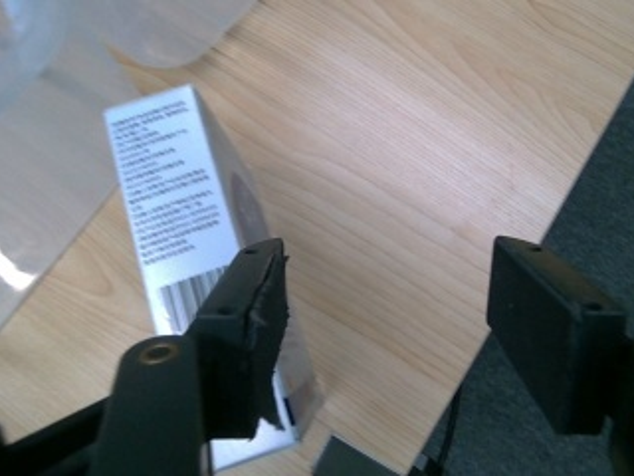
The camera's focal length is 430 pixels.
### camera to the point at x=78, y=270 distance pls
Depth: 9.6 inches.

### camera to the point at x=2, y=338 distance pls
Depth: 9.4 inches.

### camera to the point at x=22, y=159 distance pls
Depth: 10.3 inches.

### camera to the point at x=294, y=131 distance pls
Depth: 9.9 inches.

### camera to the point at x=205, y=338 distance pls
Depth: 2.8 inches.

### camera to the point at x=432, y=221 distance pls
Depth: 9.2 inches.

